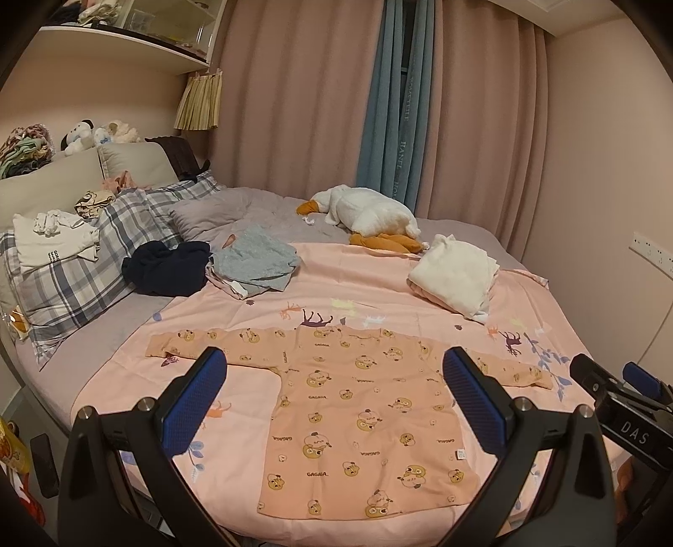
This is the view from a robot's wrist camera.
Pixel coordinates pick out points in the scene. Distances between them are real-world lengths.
The spot at x=384, y=198 from the spot at x=239, y=217, distance? 654mm.
Along the viewing direction, how far away is the spot at x=239, y=217? 1106mm.
Pick the nearer of the spot at x=384, y=198 and the spot at x=507, y=193. The spot at x=384, y=198.
Distance of the spot at x=515, y=108 relative to the spot at x=507, y=193? 592mm.
Judging from the image, how far is the spot at x=365, y=144 from the spot at x=217, y=304? 1208mm.
From the camera, how far is the spot at x=348, y=178? 1443mm.
